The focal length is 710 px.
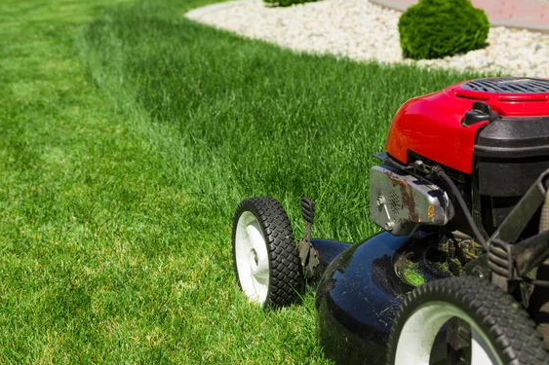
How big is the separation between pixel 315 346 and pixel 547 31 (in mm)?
5901

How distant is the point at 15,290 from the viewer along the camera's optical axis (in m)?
2.76

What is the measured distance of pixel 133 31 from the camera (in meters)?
9.28

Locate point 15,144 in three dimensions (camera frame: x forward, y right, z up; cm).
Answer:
(508, -185, 27)

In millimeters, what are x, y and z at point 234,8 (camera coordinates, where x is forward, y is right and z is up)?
(13775, -775, 3383)

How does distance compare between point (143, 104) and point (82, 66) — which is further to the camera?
point (82, 66)

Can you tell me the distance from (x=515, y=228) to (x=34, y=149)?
159 inches

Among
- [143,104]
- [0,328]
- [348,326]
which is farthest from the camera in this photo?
[143,104]

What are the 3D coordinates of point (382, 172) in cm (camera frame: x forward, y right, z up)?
(210, 32, 3)

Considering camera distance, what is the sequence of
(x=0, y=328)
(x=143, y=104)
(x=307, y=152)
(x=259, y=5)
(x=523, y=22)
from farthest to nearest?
(x=259, y=5)
(x=523, y=22)
(x=143, y=104)
(x=307, y=152)
(x=0, y=328)

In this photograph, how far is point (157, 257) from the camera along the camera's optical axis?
3037 mm

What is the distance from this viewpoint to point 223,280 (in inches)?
110

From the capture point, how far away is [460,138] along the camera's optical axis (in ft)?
5.83

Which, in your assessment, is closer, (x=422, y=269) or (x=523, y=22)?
(x=422, y=269)

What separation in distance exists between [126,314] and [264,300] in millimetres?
493

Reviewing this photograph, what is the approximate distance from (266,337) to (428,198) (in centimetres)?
78

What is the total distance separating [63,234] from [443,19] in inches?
193

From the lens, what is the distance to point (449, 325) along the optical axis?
157 cm

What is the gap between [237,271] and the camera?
2.73 metres

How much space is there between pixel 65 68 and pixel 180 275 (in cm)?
611

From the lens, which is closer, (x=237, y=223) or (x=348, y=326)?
(x=348, y=326)

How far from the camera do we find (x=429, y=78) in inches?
210

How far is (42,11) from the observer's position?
50.7 feet
